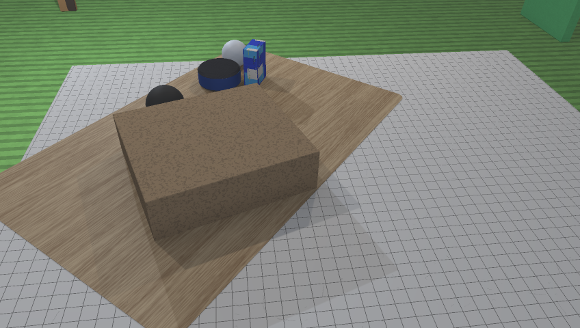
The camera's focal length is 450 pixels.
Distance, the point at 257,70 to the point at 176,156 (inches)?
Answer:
13 inches
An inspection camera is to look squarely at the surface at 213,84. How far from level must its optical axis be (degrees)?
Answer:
0°
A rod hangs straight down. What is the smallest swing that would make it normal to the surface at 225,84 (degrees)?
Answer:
90°
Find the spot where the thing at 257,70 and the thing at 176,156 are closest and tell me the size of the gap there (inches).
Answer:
4 inches
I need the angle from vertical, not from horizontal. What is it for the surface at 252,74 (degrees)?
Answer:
0°
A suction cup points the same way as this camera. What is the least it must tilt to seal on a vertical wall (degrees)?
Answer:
39°
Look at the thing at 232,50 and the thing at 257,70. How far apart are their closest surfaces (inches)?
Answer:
1 inch
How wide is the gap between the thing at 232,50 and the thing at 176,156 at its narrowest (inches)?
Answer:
7 inches
